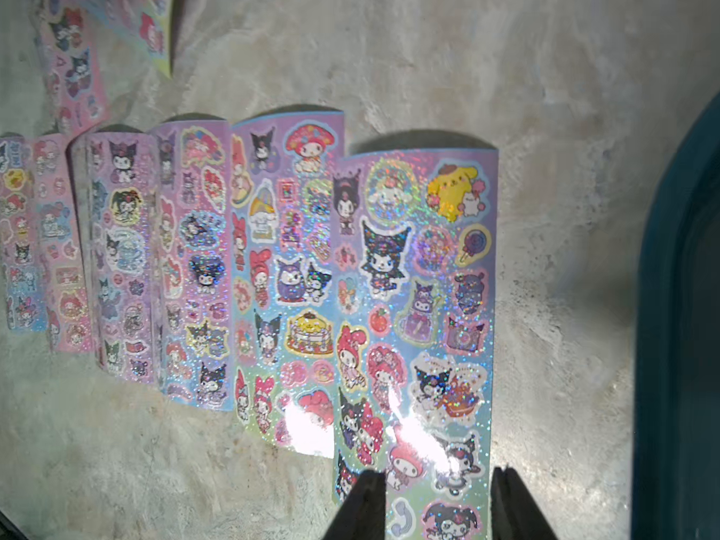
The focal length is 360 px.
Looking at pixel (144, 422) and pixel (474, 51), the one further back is pixel (144, 422).
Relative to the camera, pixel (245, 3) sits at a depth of 0.21 m.
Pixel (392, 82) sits 0.16 m from the camera.
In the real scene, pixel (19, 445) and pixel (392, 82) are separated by 0.55 m, point to point.
